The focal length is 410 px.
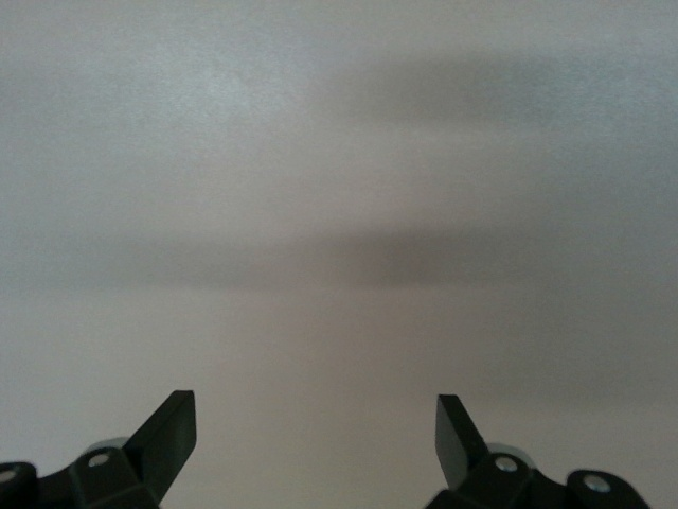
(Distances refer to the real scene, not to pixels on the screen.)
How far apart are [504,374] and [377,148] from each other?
0.624 feet

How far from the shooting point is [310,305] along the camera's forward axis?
11.31 inches

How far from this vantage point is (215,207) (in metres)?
0.264

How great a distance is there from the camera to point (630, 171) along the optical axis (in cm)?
24.7

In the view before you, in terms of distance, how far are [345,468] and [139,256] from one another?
0.772ft

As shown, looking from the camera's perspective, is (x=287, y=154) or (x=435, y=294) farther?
(x=435, y=294)

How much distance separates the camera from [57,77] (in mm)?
238

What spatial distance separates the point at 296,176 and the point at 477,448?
0.612 feet

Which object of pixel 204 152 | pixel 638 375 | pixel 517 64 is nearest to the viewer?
pixel 517 64

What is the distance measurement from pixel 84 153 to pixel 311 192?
0.472ft

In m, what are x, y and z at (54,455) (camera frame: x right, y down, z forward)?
(-0.246, 0.168, 0.348)

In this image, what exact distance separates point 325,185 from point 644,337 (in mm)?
249

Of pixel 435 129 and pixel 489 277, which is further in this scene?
pixel 489 277

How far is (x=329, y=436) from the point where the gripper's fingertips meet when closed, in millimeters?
185

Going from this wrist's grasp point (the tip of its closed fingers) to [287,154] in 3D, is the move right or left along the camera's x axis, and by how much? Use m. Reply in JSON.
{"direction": "left", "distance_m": 0.023}

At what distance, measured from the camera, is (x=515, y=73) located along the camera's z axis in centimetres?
23.0

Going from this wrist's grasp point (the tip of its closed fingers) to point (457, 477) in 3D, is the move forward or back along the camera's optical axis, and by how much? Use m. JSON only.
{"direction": "back", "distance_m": 0.043}

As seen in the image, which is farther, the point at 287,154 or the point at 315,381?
the point at 315,381

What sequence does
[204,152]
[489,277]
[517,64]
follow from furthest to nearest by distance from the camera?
[489,277]
[204,152]
[517,64]

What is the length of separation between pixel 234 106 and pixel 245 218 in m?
0.069

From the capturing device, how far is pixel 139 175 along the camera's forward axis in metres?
0.258

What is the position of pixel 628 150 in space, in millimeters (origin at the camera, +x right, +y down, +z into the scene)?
(171, -65, 243)

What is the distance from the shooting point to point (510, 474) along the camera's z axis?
10.1cm

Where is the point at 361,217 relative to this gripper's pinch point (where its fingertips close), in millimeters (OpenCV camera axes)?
(23, -89, 99)

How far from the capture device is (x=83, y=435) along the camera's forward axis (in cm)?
33.9

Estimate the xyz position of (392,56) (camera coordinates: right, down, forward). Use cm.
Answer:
(2.8, -11.3, 22.9)

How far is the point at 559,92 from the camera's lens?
0.233 metres
